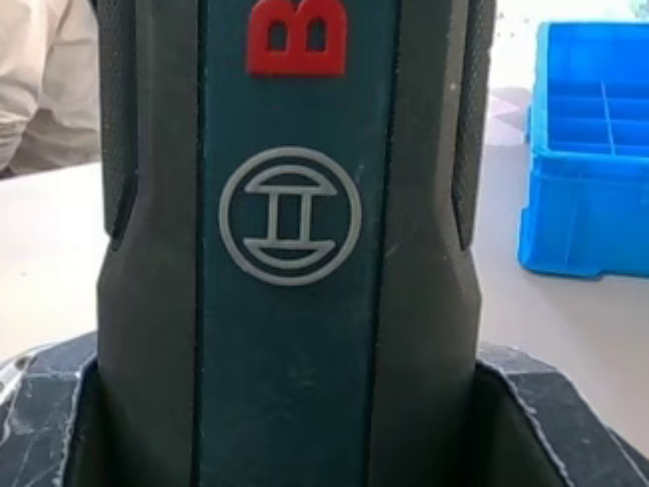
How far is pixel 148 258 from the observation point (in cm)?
6.8

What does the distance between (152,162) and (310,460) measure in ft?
0.10

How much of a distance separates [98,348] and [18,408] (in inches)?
0.40

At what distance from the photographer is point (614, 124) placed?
0.57m

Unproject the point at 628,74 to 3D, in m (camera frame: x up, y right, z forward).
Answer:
(0.134, 0.241, 0.659)

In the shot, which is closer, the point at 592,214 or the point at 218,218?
the point at 218,218

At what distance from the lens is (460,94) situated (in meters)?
0.07

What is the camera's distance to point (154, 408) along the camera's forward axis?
7.1 centimetres

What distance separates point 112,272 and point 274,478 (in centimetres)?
2.4

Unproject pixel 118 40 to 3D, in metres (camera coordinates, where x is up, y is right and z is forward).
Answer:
(0.018, -0.018, 0.067)

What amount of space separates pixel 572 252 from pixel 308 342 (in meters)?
0.44

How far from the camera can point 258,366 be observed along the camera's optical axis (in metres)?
0.07

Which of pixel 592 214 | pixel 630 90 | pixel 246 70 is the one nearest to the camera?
pixel 246 70

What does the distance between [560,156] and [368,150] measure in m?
0.41

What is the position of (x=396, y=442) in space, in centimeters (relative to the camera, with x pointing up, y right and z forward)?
(-1.8, 0.6, 7.2)

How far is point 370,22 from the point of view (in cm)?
6.4

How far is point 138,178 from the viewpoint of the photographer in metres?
0.07

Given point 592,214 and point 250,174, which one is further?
point 592,214

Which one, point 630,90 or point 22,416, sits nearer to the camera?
point 22,416

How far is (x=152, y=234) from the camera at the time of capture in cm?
6.7

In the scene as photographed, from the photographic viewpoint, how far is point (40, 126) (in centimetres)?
107.1

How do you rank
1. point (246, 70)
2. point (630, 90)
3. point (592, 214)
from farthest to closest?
point (630, 90), point (592, 214), point (246, 70)
